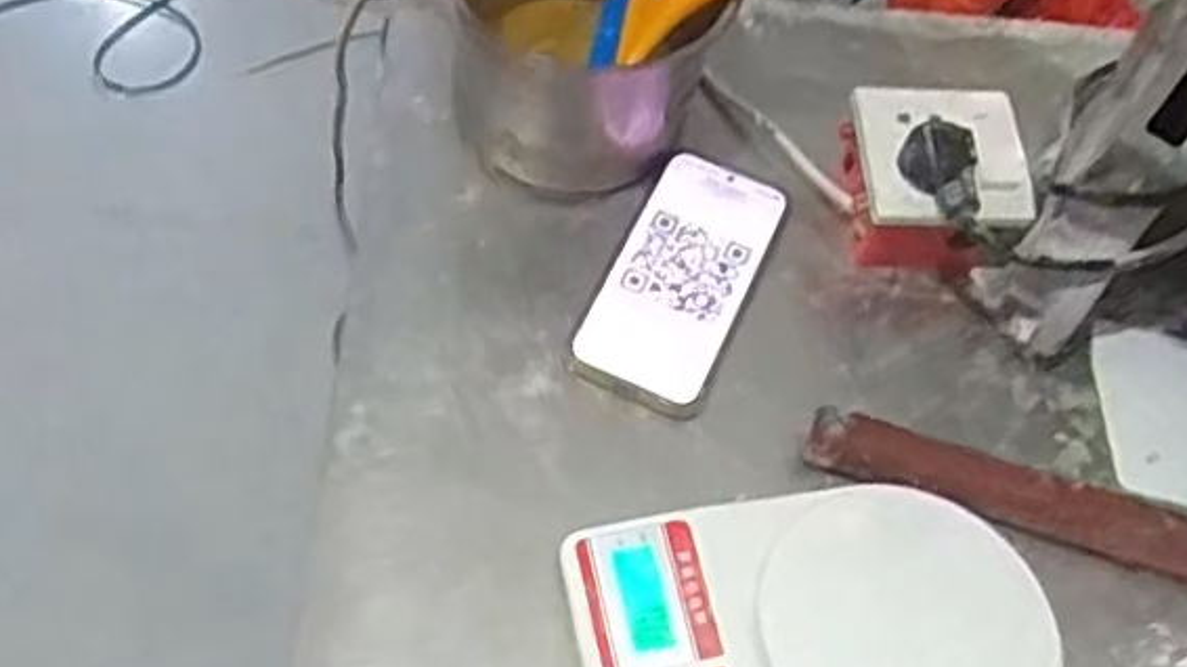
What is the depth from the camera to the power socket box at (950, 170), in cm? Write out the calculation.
Opposite edges: (847, 181), (1033, 181)
Real span parallel to the image plane ≈ 10.2 cm
Apparent span = 1033 − 847 = 186 px
Focal length ≈ 1190 px
Depth = focal length × real span ÷ apparent span = 1190 × 10.2 ÷ 186 = 65.3 cm
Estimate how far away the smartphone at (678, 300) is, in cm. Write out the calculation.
Opposite edges: (728, 168), (625, 393)
Real span parallel to the image plane ≈ 13.4 cm
Apparent span = √((728 − 625)² + (393 − 168)²) = 247 px
Depth = focal length × real span ÷ apparent span = 1190 × 13.4 ÷ 247 = 64.6 cm
